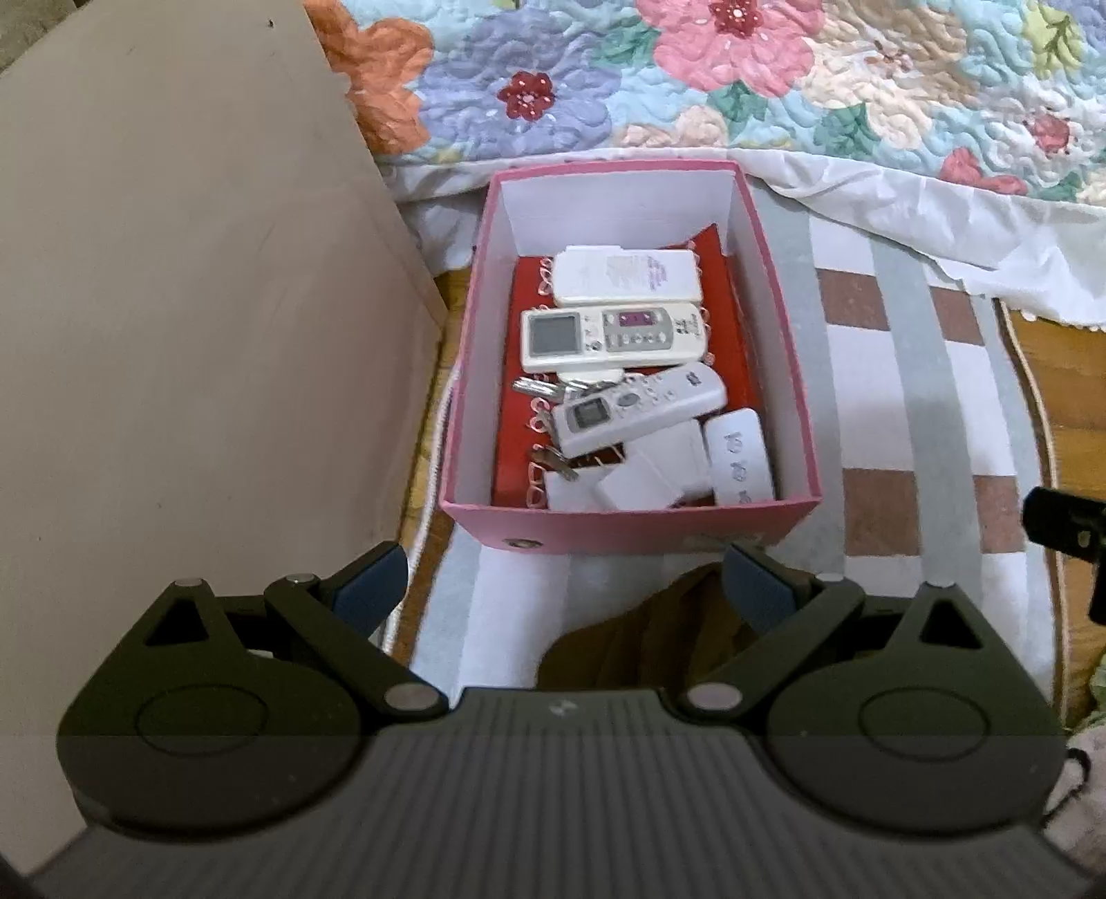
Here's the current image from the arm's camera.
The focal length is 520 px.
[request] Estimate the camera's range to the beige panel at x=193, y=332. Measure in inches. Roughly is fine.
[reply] 7 in
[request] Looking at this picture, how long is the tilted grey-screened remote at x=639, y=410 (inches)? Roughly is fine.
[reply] 5 in
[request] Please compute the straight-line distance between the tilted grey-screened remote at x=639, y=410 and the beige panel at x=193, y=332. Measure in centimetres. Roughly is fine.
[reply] 27 cm
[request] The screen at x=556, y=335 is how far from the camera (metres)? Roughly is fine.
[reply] 0.39 m
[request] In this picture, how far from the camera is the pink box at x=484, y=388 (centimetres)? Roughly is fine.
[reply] 36 cm
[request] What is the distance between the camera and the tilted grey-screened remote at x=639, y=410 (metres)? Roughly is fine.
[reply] 0.35 m
